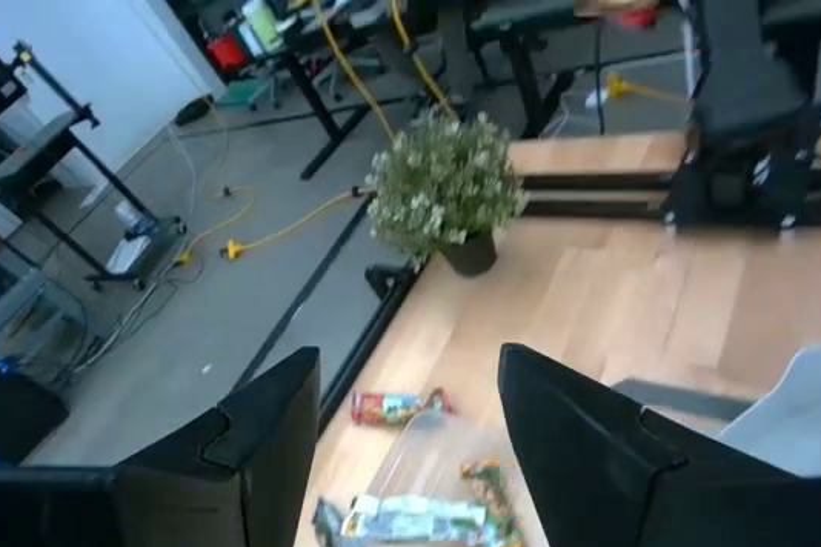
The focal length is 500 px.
(1) Would the small flowering plant go between two walls 40cm apart? Answer yes or no.
Solution: yes
